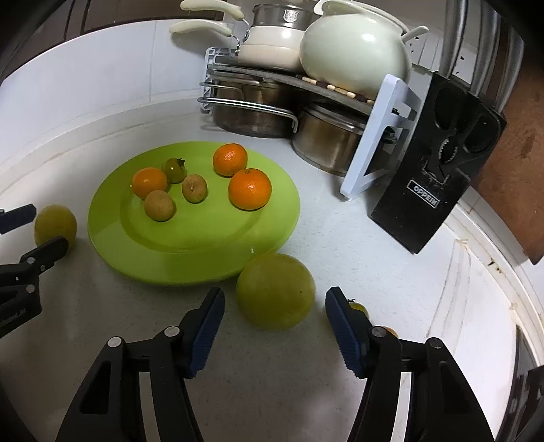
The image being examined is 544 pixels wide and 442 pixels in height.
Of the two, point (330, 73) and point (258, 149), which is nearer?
point (330, 73)

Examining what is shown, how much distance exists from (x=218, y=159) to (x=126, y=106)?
316 millimetres

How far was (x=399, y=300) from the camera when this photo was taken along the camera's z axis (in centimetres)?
16.9

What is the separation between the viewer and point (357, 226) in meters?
0.231

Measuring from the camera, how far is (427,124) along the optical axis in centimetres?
14.8

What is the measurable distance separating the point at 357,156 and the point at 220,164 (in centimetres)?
15.0

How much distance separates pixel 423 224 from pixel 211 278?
224mm

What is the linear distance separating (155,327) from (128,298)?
3.2 centimetres

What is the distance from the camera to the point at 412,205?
19.9 cm

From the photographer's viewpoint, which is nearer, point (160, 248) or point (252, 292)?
point (252, 292)

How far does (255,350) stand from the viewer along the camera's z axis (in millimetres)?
121

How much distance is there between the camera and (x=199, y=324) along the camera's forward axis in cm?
7.9

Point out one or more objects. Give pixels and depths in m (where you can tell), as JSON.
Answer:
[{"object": "black knife block", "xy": [438, 177], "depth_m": 0.169}, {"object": "round green fruit", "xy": [275, 291], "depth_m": 0.108}, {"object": "small green fruit", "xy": [358, 307]}]

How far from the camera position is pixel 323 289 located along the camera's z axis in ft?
0.540

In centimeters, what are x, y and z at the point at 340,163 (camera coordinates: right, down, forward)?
(9.8, -10.5, 29.2)

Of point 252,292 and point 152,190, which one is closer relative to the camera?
point 252,292

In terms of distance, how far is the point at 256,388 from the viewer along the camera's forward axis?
0.103 meters

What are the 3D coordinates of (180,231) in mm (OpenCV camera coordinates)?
(-82, -2, 170)
